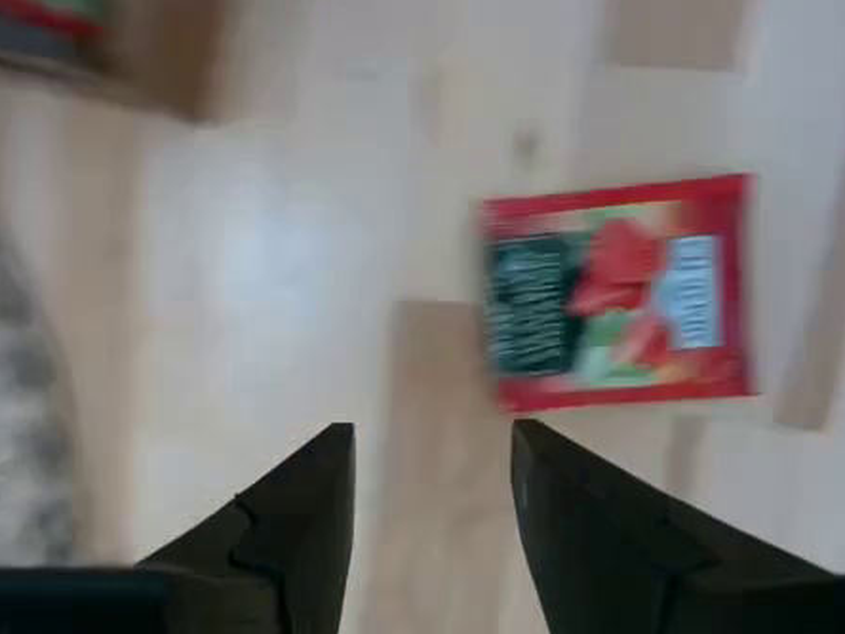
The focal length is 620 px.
- the sachet seen at (617,292) span across: 0.072 m
- distance from camera to the sachet seen at (617,292): 0.177 m
